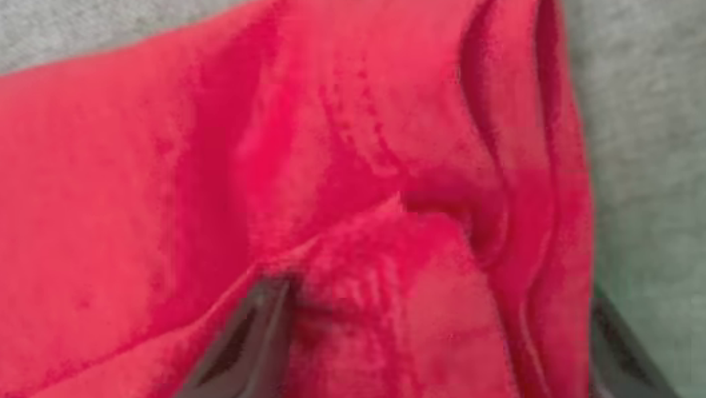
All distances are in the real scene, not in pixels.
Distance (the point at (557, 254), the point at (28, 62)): 9.1 cm
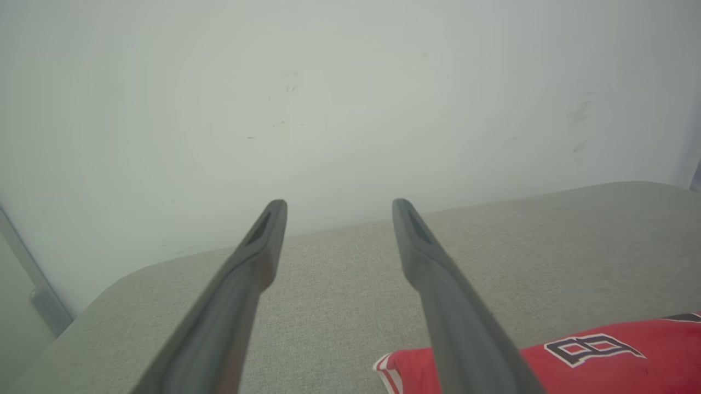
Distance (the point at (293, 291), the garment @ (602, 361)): 30.6 cm
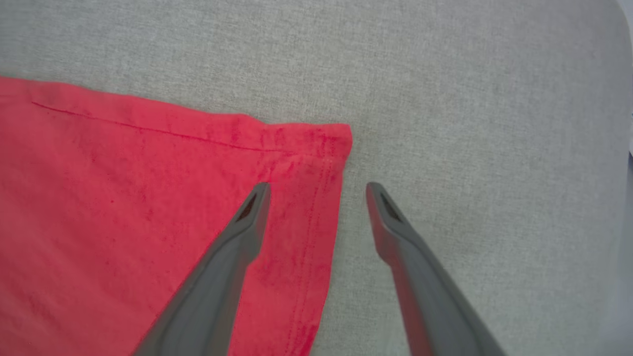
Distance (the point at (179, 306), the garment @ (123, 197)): 12.4 cm
